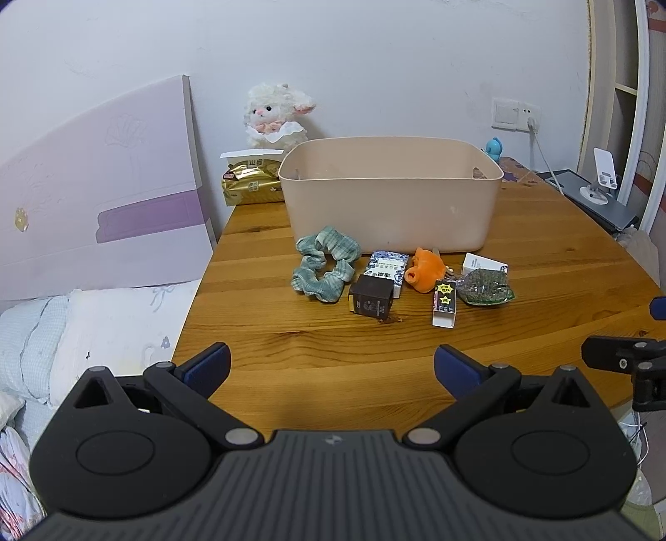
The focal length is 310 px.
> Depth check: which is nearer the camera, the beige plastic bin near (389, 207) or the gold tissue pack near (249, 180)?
the beige plastic bin
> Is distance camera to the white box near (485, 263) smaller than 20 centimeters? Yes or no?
no
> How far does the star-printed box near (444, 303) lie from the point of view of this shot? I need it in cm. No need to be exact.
about 31 centimeters
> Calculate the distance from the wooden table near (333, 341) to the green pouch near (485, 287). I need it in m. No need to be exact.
about 0.18 meters
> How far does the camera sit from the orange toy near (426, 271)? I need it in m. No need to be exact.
about 0.35 meters
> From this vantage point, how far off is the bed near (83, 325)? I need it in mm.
about 730 millimeters
